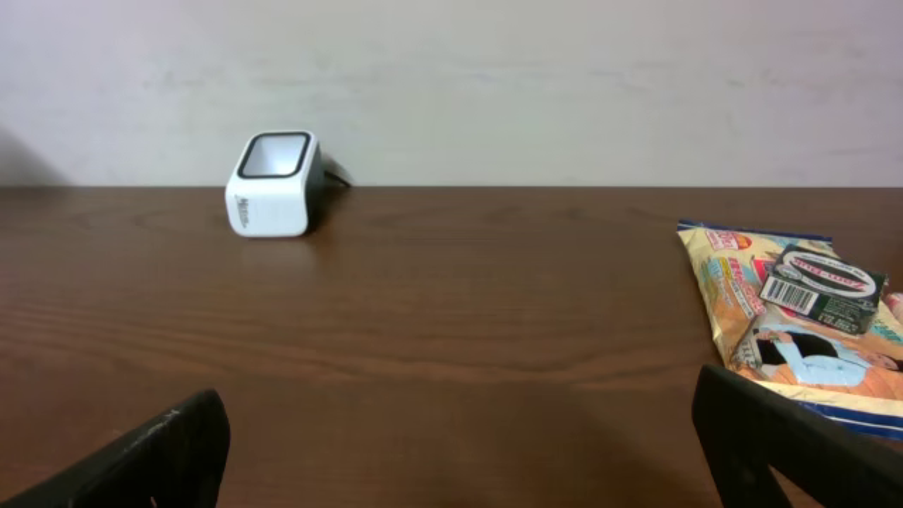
1. right of the claw: the barcode label located at column 782, row 294?
Yes.
2. what's the forward distance to the white barcode scanner located at column 274, row 189 from the fingertips along the gripper's axis
Report lengths in cm. Leave out the unit.
39.5
3. How far must I translate sideways so my jaws align with the white barcode scanner located at column 274, row 189? Report lengths in cm.
left 18.6
4. How far must I push the gripper forward so the fingertips line up with the snack packet located at column 833, row 369? Report lengths in cm. Leave out the unit.
15.3
5. fingertips to the barcode label located at column 782, row 294, forward component along the approach axis only? Report lengths in cm. Leave out the unit.
21.1
